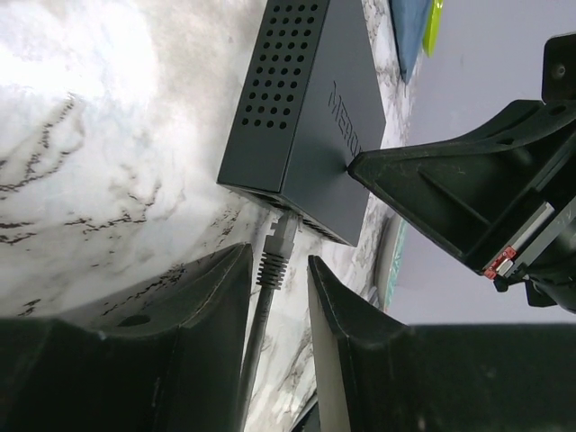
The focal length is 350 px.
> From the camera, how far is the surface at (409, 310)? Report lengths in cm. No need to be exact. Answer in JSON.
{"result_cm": 78}
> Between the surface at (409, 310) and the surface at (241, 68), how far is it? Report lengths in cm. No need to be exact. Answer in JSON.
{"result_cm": 75}
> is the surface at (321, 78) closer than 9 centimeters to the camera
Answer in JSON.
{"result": false}
